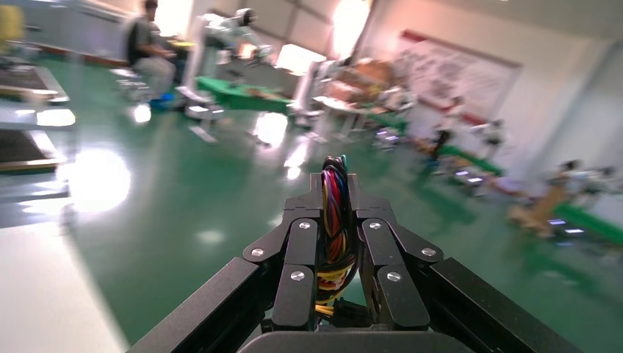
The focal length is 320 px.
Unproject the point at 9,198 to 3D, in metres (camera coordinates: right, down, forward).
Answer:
(-1.260, 0.078, 1.315)

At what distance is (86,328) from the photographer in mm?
713

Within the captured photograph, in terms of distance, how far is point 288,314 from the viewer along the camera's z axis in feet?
0.251

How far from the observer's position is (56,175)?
4.983ft

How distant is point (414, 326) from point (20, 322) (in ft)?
3.030

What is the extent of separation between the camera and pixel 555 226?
3612 mm

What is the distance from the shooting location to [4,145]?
4.939ft

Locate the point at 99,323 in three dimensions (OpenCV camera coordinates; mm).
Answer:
(-494, 330, 733)

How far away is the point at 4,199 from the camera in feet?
4.303

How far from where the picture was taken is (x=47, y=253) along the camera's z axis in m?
0.850

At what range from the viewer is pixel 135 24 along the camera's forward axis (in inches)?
126.30

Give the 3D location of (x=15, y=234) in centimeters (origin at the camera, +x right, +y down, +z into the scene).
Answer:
(-81.7, 14.8, 87.0)

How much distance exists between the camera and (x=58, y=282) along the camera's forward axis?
788 millimetres
